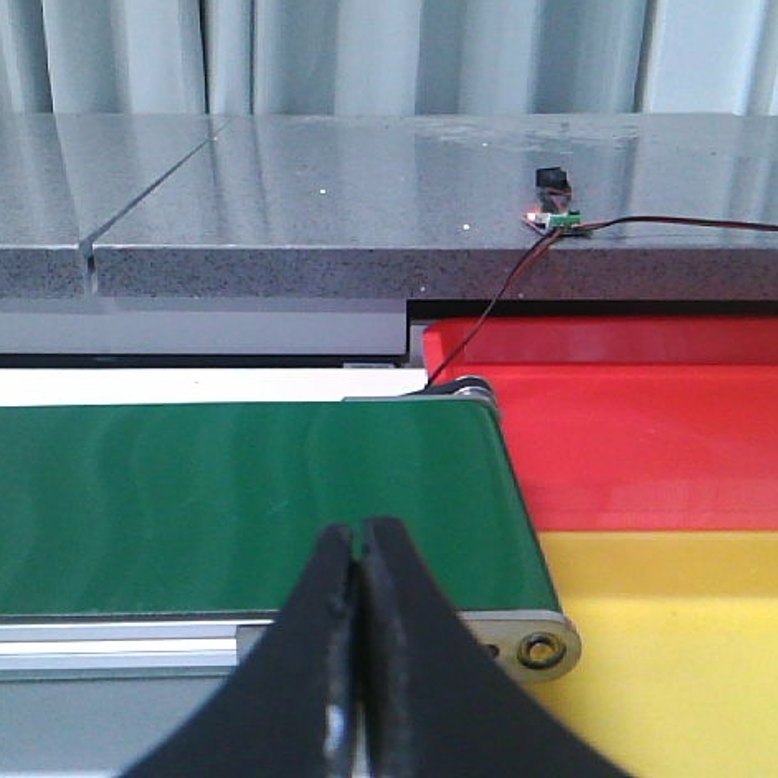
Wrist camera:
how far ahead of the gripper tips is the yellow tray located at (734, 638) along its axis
approximately 7 in

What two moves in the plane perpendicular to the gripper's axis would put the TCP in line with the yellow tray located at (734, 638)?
6 in right; 6 in down

